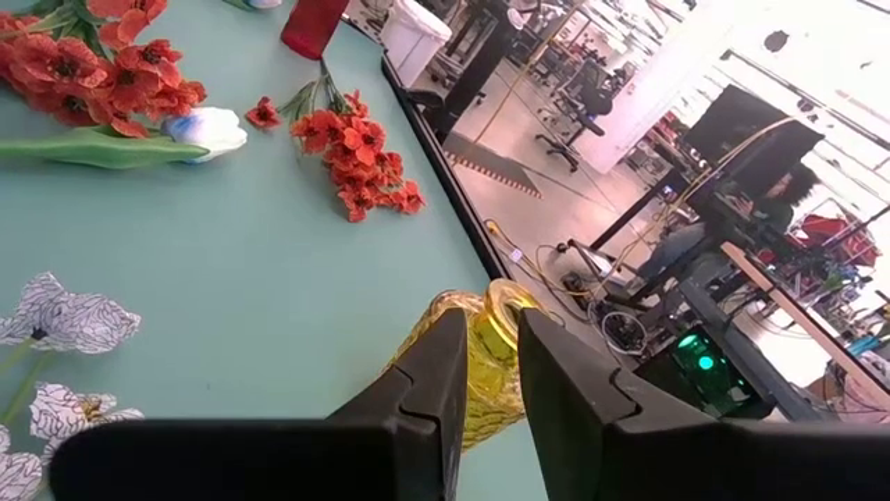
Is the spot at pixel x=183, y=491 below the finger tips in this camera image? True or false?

true

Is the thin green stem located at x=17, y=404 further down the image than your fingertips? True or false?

true

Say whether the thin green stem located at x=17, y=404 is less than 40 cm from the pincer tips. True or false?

true

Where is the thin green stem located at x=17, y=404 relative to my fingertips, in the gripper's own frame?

15.9 cm to the left, then 4.7 cm down, then 2.9 cm forward

